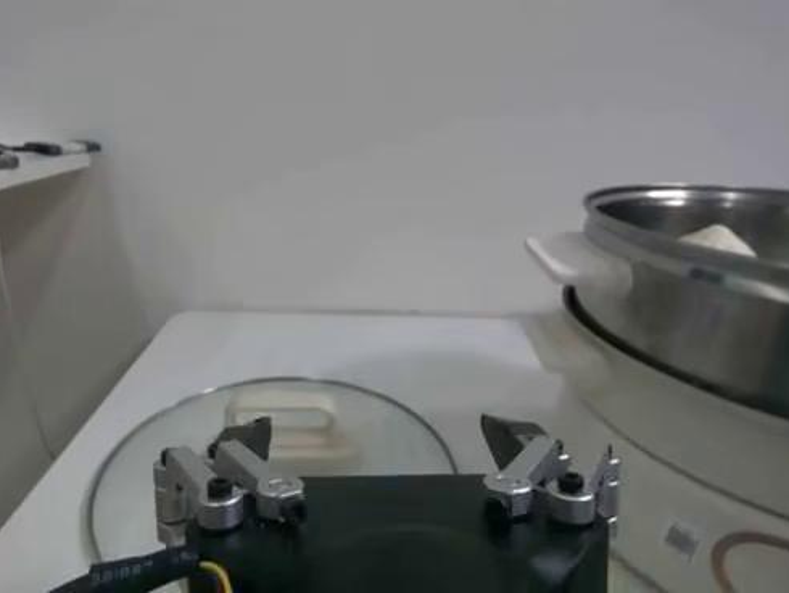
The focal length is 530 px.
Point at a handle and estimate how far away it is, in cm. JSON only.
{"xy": [569, 258], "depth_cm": 33.0}
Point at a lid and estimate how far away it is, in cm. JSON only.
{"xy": [395, 447], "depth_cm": 46.1}
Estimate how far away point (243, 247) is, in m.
0.717
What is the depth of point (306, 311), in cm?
74.2
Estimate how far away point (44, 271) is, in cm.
72.9
